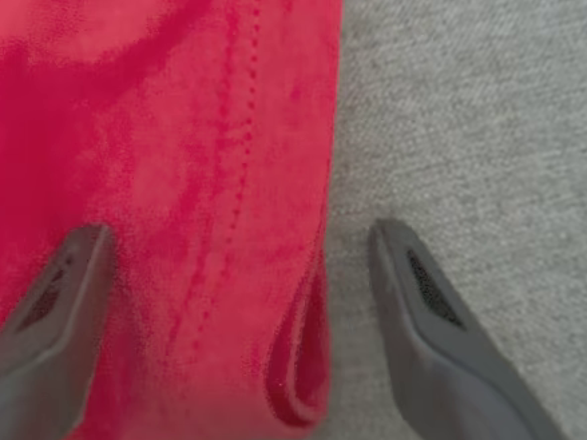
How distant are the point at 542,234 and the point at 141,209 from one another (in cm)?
6.4

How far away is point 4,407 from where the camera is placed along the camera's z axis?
0.073m

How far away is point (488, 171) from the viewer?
0.107 metres

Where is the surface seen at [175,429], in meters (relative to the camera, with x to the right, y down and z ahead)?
(-0.018, 0.031, 0.097)

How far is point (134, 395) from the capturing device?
0.326 ft

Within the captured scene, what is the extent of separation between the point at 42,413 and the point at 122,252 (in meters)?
0.032

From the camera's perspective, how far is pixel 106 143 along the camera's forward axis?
0.107 m

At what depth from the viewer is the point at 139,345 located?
100 millimetres

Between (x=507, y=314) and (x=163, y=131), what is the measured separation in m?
0.062

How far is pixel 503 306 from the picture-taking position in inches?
4.07

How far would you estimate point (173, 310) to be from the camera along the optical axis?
0.099 m

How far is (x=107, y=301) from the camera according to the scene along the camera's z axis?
0.101 meters

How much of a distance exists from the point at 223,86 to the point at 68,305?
4.2 centimetres

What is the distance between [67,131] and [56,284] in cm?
2.8

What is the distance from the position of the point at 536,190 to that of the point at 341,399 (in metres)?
0.046

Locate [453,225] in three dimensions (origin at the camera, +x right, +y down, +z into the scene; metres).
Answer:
(0.025, 0.001, 0.106)

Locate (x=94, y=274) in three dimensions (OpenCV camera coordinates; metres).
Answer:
(-0.030, 0.008, 0.096)

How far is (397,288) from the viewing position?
9.2 centimetres
